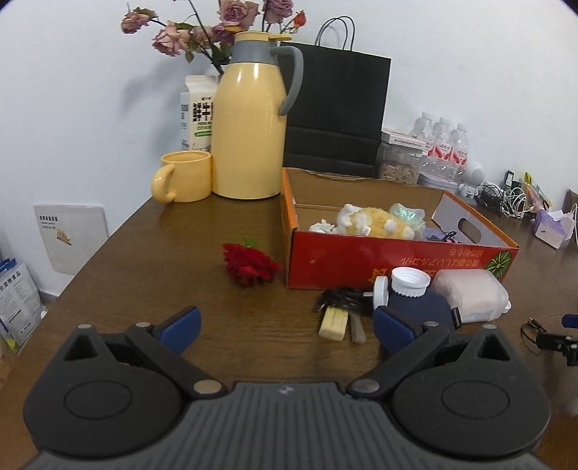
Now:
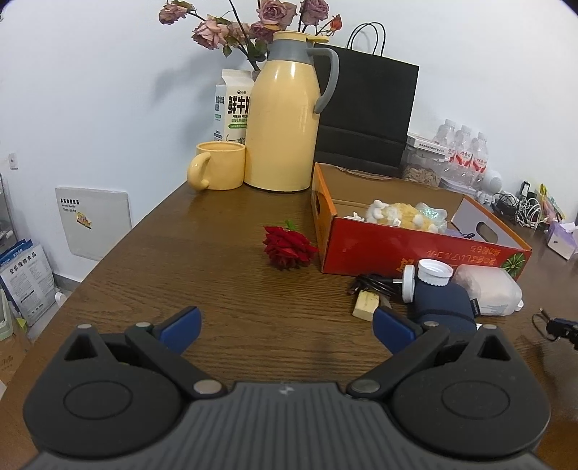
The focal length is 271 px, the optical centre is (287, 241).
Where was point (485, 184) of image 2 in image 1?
[467, 176]
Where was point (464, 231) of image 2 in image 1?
[445, 229]
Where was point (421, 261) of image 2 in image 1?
[395, 270]
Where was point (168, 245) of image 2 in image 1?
[132, 266]
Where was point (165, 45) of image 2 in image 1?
[131, 54]
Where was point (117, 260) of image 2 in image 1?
[82, 286]
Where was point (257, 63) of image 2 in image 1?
[222, 67]
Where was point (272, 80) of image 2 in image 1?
[234, 84]
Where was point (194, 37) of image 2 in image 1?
[155, 45]
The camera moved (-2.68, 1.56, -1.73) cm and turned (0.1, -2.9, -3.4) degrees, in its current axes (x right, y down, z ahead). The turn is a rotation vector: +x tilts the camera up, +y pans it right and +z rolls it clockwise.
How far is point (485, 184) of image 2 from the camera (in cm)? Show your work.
Same point in image 1: (467, 176)
Lens distortion: too large to triangulate
Depth ≈ 64.7 cm
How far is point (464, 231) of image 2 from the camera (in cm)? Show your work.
Same point in image 1: (445, 229)
Lens distortion: too large to triangulate
Depth ≈ 44.9 cm
